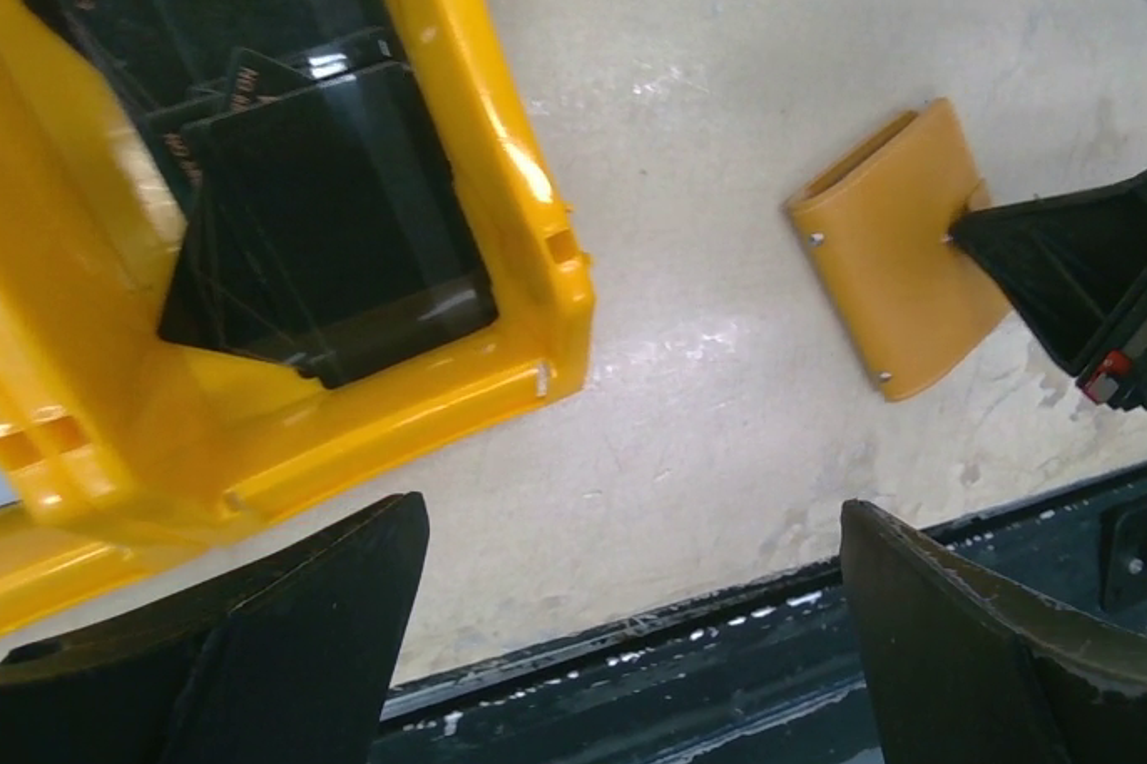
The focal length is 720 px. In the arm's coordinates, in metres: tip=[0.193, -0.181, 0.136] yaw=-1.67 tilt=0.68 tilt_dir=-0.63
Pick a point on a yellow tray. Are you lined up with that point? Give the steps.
Yellow tray: pixel (163, 445)
Where the gripper would land if lowered straight down: (531, 399)
Gap right in the image ≈ -0.096 m
Gap up in the image ≈ 0.003 m
Image right, in the arm's axes = (cos(yaw), sin(yaw)) = (cos(-1.67), sin(-1.67)) = (-0.099, -0.995)
Image up, in the arm's axes = (-sin(yaw), cos(yaw)) = (0.995, -0.099)
Move = gap right × image right + gap up × image up = -0.096 × (-0.099, -0.995) + 0.003 × (0.995, -0.099) = (0.012, 0.095) m
Goal = tip + move = (0.193, -0.181) + (0.012, 0.095) = (0.205, -0.086) m
Distance to move = √(0.012² + 0.095²) = 0.096 m
Lined up (within 0.02 m)? 0.096 ≥ 0.02, so no
